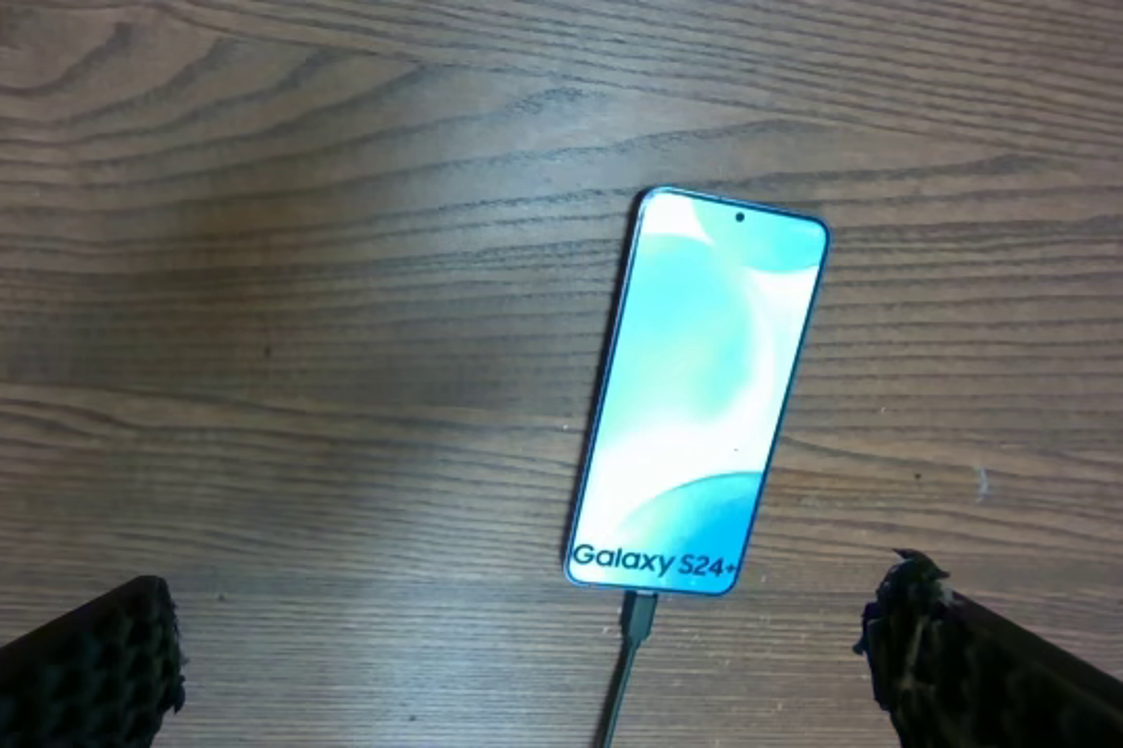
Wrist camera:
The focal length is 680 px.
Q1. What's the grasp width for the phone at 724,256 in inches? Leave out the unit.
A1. 2.9

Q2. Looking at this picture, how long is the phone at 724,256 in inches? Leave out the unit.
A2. 6.2

